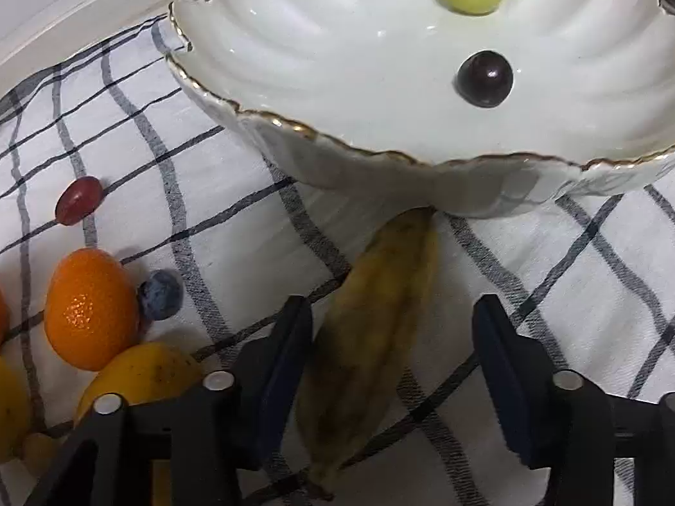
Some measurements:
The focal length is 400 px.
Input: If a zoomed-in crop is centered on the banana @ x=374, y=338 and I want it on the orange @ x=91, y=309 instead, which way do I slide the crop, right or left?
Output: left
Input: Say the dark grape @ x=484, y=79 is blown leftward. Does it drift toward the middle or the edge of the image?
Output: the middle
Input: If the picture were rotated 90 degrees to the left, would the banana @ x=374, y=338 sit below or above the dark grape @ x=484, y=79?
Output: below
Input: Suppose the lens is sharp at the distance of the dark grape @ x=484, y=79. Is the banana @ x=374, y=338 blurry from being in front of the focus or behind the focus?
Output: in front of the focus
Input: Which side of centre, left or right, is the only one the orange @ x=91, y=309 is absent from?
Output: right
